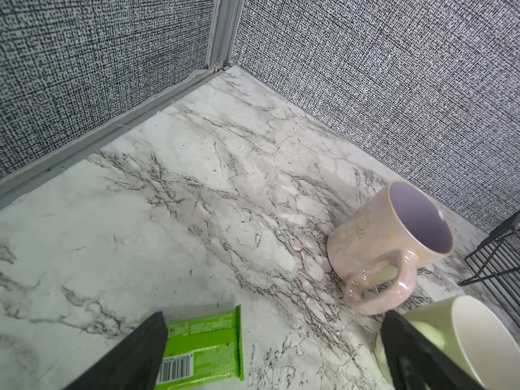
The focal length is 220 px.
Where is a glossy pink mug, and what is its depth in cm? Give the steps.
Position in the image: (363, 236)
Opposite edges: (345, 286), (437, 206)
Apparent span = sqrt((437 - 345)^2 + (286 - 206)^2) = 122 px
True span: about 13.6 cm
Depth = focal length * true span / apparent span = 220 * 13.6 / 122 = 24.5 cm
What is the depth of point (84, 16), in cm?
24.0
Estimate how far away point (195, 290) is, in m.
0.21
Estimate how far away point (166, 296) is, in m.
0.20
